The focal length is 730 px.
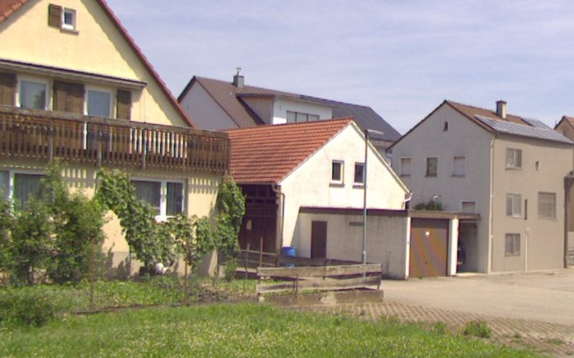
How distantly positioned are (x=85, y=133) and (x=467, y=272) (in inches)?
633

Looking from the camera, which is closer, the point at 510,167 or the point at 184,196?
the point at 184,196

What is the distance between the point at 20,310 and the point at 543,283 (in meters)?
20.5

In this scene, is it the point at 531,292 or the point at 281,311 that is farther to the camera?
the point at 531,292

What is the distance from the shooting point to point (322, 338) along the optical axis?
420 inches

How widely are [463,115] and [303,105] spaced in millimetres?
10200

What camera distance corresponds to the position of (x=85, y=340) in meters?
10.1

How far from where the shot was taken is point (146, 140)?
24.5 m

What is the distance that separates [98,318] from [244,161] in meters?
21.9

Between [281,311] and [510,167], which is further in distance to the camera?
[510,167]

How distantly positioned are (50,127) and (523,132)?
3202 cm

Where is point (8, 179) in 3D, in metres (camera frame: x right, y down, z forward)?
(-7.38, 0.02, 19.65)

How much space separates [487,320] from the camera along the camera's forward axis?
1307cm

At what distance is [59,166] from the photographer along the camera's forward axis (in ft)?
66.5

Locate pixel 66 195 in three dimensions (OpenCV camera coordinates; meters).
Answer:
(-5.64, 0.42, 18.94)

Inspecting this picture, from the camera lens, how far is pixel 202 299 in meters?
14.8

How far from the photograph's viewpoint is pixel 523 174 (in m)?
42.7

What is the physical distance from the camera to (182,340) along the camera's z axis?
1047 cm

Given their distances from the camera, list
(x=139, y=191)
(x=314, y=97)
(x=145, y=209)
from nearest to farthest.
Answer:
(x=145, y=209) < (x=139, y=191) < (x=314, y=97)

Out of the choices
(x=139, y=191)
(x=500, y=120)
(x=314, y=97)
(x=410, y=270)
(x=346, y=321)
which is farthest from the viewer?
(x=314, y=97)

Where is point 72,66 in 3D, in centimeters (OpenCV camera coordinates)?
(-654, -328, 2280)

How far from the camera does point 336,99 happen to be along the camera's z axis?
184 ft

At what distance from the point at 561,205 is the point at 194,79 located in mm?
24875
